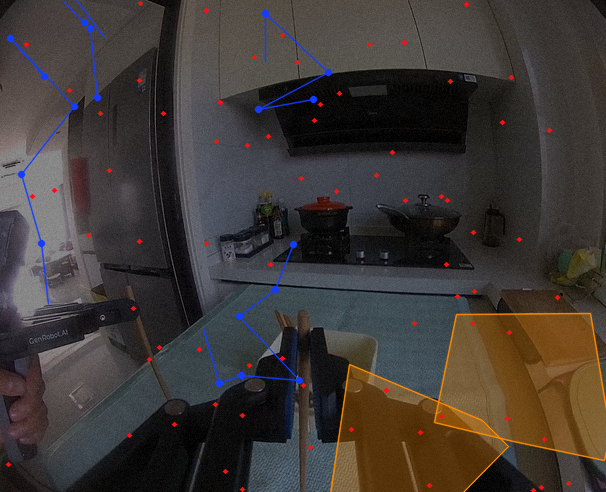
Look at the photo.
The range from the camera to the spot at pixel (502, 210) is 94.2 cm.
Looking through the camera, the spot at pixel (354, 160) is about 127.3 cm away.
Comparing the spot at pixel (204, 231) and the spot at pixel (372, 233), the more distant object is the spot at pixel (372, 233).
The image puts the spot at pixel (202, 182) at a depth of 96.0 cm.
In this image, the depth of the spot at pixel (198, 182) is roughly 93.4 cm.
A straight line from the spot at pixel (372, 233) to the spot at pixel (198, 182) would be 88.4 cm long.
